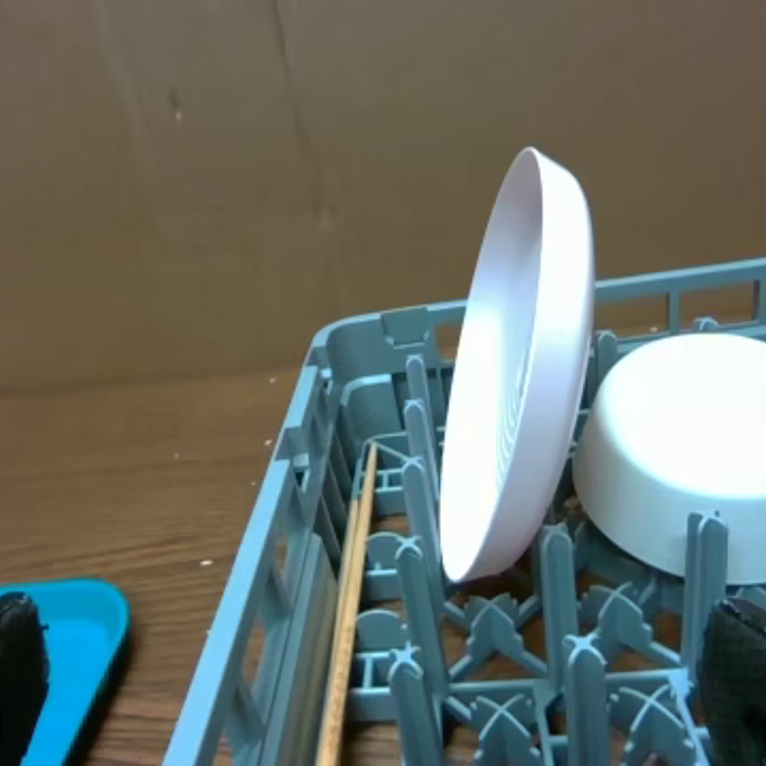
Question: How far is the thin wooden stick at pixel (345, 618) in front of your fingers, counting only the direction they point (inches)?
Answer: That'd be 6.5 in.

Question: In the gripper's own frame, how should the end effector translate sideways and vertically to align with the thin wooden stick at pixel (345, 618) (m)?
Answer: The gripper should go 0.012 m left and 0.153 m down.

